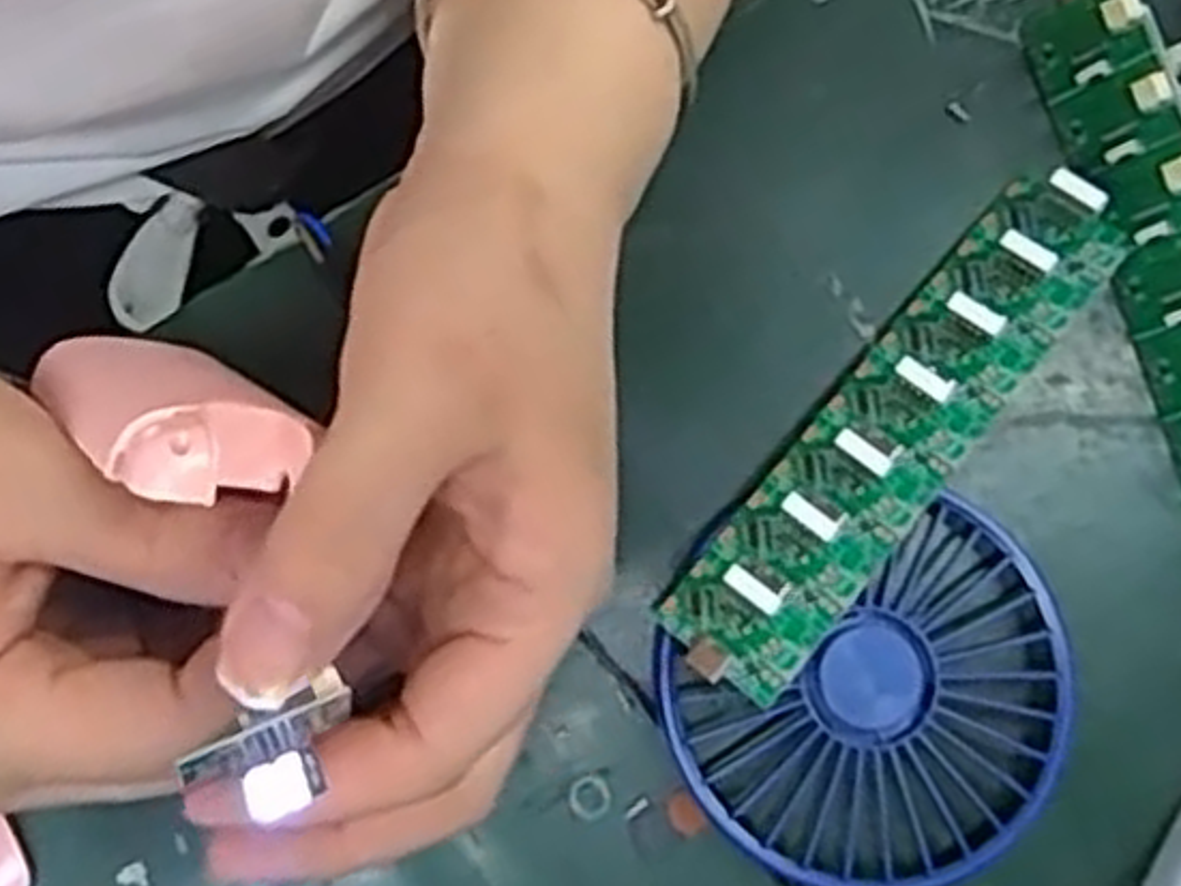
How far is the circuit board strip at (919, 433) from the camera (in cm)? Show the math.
Edges: (1091, 184), (700, 673)
Physical span ~ 13.9 cm
Span in pixels = sqrt((1091 - 700)**2 + (673 - 184)**2) = 626 px
Focal length ~ 1430 px
Distance from the camera = focal length * physical span / span in pixels = 1430 * 13.9 / 626 = 31.8 cm
